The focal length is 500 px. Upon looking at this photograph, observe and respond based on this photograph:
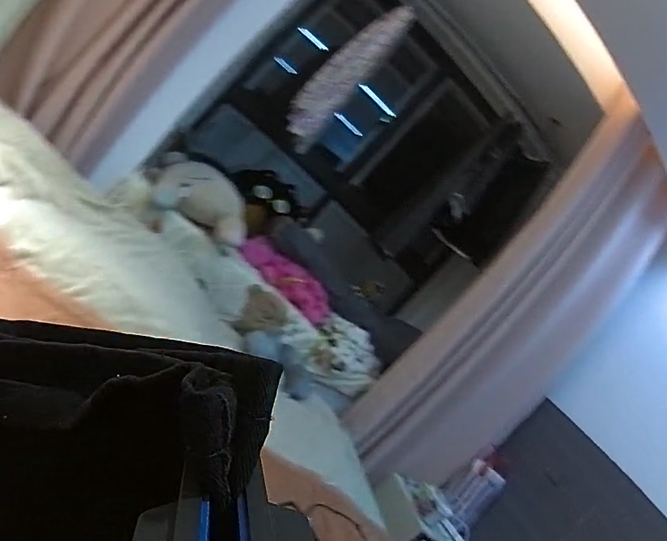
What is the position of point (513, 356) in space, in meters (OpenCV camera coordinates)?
(0.798, 0.344, 2.045)

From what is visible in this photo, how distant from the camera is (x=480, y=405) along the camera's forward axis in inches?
81.01

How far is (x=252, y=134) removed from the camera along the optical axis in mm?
2590

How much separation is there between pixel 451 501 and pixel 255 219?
151.1 cm

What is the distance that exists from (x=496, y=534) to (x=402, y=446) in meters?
0.62

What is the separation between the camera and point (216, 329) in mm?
1447

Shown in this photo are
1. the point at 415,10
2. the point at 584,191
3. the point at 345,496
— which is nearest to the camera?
the point at 345,496

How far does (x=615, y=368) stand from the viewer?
2.09 metres

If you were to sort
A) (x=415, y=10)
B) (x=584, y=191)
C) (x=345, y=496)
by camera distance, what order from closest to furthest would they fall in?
(x=345, y=496), (x=584, y=191), (x=415, y=10)

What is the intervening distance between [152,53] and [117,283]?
2.718 ft

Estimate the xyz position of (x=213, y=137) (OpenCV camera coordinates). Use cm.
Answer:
(-61.6, -72.4, 254.4)

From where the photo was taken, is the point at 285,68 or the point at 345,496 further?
the point at 285,68

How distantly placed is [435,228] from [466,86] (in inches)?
36.32

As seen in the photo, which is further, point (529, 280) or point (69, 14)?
point (529, 280)

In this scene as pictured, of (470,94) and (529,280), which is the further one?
(470,94)

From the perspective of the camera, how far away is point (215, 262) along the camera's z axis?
5.674 ft

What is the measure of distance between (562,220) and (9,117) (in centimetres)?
200.1

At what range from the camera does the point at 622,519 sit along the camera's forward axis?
154.6 centimetres

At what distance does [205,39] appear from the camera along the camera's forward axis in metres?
1.53

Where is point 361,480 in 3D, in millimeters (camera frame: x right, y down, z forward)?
(117, 697, 1567)

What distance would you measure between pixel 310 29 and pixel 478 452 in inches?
91.42

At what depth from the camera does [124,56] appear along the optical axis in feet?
4.51

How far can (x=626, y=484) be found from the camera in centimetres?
164.5
